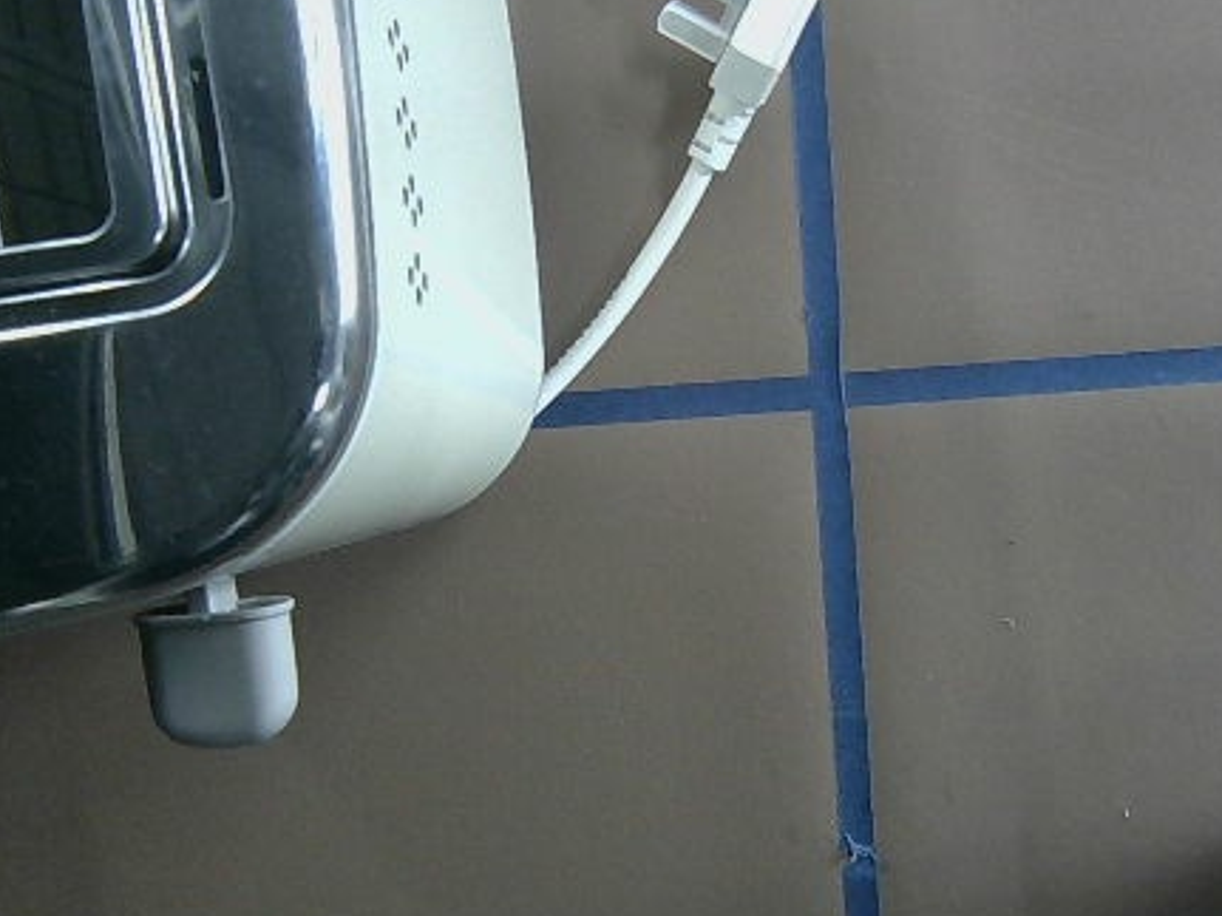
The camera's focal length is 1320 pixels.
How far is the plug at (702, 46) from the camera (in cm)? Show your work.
True span ≈ 3.4 cm
Opposite edges: (660, 26), (775, 80)
Apparent span = √((775 - 660)² + (80 - 26)²) = 127 px
Depth = focal length · true span / apparent span = 1320 · 3.4 / 127 = 35.3 cm
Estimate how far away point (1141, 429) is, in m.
0.371
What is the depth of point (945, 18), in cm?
36.8
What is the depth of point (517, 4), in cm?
37.3
